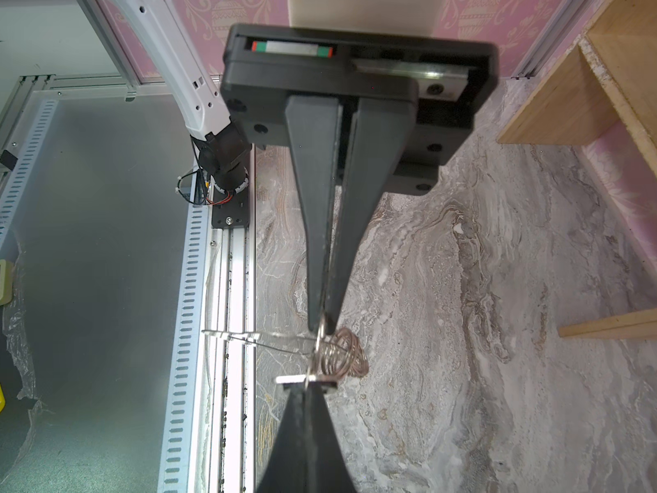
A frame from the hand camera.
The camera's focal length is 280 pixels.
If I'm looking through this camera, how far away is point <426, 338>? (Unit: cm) 47.0 cm
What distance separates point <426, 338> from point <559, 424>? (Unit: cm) 20.7 cm
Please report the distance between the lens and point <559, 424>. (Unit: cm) 44.1 cm
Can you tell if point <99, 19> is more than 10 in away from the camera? Yes
